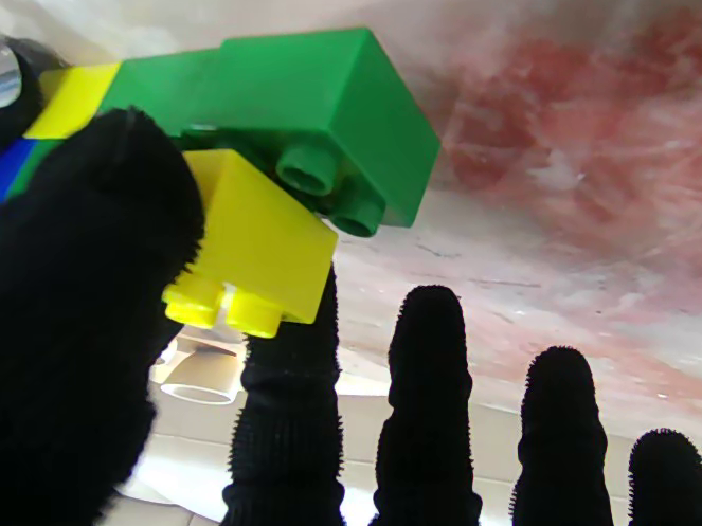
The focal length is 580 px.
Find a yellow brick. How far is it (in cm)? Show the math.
Pixel: (265, 256)
Opposite edges: (240, 330), (264, 174)
Apparent size = √((264 - 240)² + (330 - 174)²) = 158 px
Physical size ≈ 2.9 cm
Distance = focal length · physical size / apparent size = 580 · 2.9 / 158 = 10.6 cm
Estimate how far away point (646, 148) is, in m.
0.108
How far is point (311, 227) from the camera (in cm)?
11.2
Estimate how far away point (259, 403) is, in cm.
13.5
